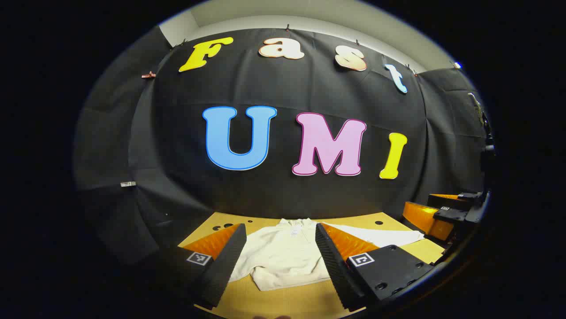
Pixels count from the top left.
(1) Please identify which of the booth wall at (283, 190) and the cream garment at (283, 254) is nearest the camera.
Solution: the cream garment
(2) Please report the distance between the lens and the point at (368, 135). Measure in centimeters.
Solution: 60.4 cm
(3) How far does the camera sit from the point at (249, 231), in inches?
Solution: 23.7 in
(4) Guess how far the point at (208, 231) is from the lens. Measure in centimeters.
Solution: 54.5 cm
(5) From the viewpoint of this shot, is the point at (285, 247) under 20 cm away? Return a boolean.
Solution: false
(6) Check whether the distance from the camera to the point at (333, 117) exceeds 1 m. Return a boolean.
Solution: false
